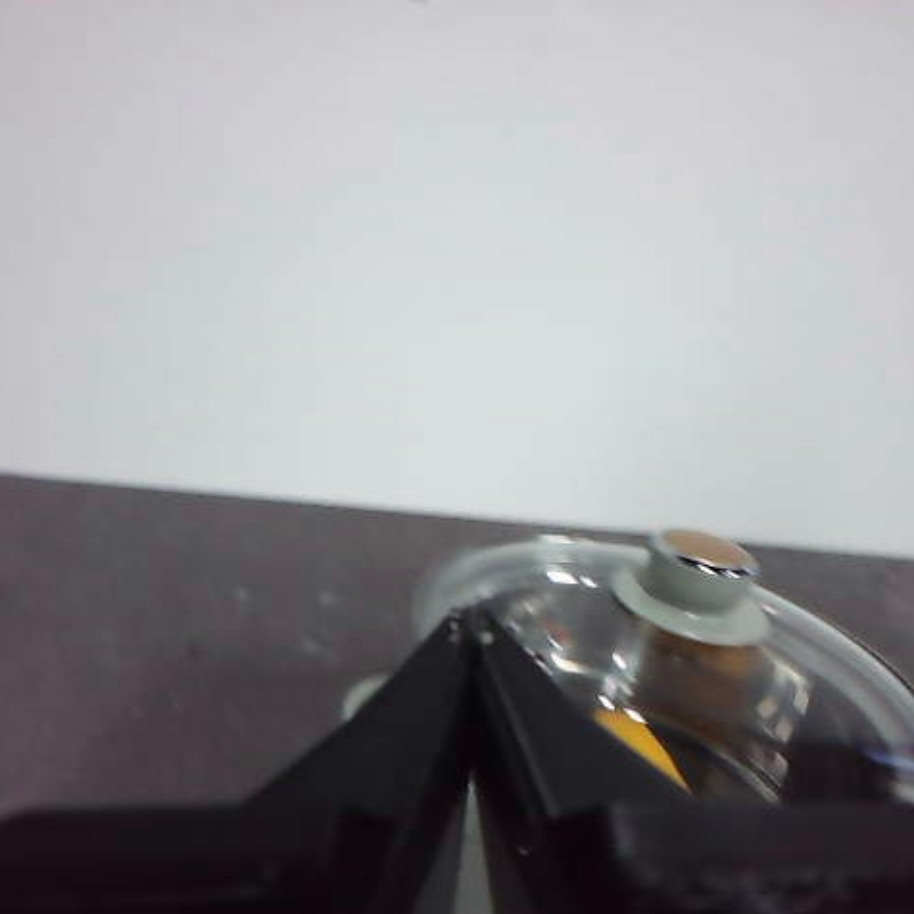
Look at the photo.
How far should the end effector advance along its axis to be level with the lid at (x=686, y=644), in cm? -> 19.6 centimetres.
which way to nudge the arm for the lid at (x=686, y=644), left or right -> Right.
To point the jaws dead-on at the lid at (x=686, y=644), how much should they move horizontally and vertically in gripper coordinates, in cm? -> Right: 9.0 centimetres; down: 12.5 centimetres.
